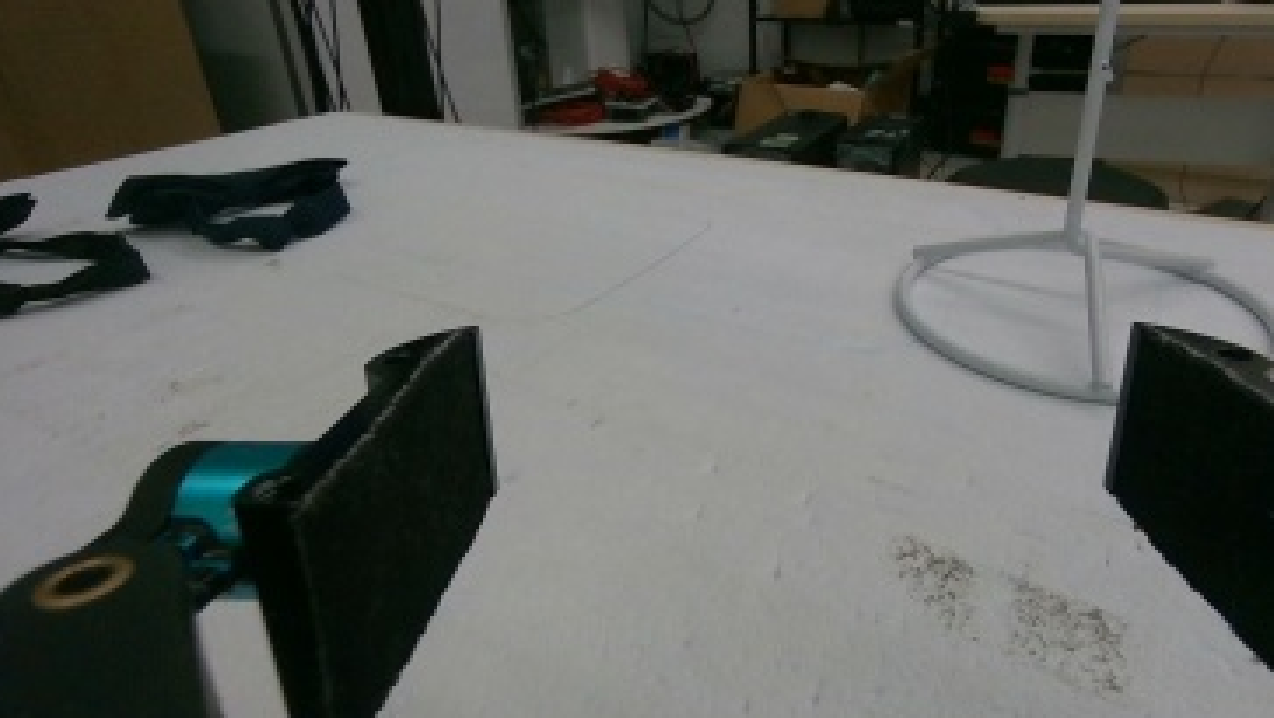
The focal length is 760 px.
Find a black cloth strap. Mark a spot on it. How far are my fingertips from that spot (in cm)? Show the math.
Where the fingertips would meet: pixel (782, 379), depth: about 11.2 cm
Black cloth strap: pixel (197, 204), depth: about 39.4 cm
Ahead = object depth - fingertip depth = 39.4 - 11.2 = 28.2 cm
Right of the fingertips: about -28.2 cm
Down from the fingertips: about -7.4 cm
Distance = sqrt(ahead^2 + right^2 + down^2) = sqrt(28.2^2 + (-28.2)^2 + (-7.4)^2) = 40.6 cm
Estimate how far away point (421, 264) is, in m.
0.352
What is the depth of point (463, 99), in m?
2.404
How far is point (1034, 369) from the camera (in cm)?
25.5
